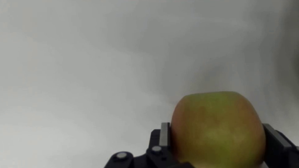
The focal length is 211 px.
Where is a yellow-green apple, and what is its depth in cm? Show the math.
Location: (220, 132)
Edge pixels: (171, 137), (265, 137)
Size in pixels = 265 - 171 = 94 px
Real size ≈ 6.3 cm
Depth = focal length · real size / size in pixels = 211 · 6.3 / 94 = 14.1 cm
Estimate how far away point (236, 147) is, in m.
0.130
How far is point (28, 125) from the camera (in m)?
0.189
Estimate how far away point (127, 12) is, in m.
0.151
